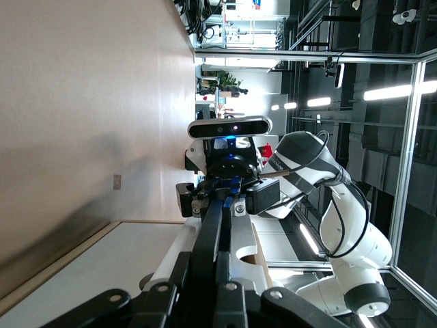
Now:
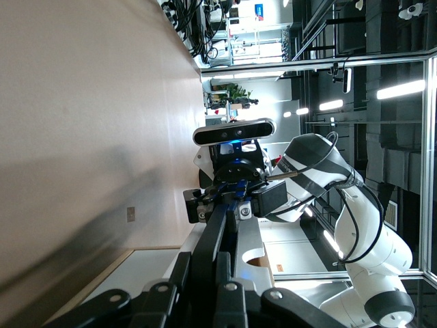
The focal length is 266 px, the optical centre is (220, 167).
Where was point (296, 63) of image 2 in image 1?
[291, 53]
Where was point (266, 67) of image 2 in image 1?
[261, 54]
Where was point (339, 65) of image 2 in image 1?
[333, 59]
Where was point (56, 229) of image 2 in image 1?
[40, 188]
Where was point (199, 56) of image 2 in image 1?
[194, 34]
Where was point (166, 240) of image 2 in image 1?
[150, 217]
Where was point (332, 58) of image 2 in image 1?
[327, 52]
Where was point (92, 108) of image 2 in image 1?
[85, 66]
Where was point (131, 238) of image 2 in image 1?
[116, 209]
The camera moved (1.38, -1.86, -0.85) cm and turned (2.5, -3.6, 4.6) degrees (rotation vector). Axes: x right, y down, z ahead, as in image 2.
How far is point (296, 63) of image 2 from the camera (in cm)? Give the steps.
Match in image 1: (291, 53)
Lens distortion: small
Without the rotation = (291, 53) rotated by (-2.5, 3.6, -4.6) degrees = (299, 59)
Parallax in y = 59 - 63 = -4 px, too small to triangulate
Depth ≈ 134.8 cm
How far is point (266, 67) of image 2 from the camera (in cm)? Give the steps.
Match in image 1: (261, 54)
Lens distortion: small
Without the rotation = (261, 54) rotated by (-2.5, 3.6, -4.6) degrees = (269, 63)
Parallax in y = 63 - 67 = -4 px, too small to triangulate
Depth ≈ 136.4 cm
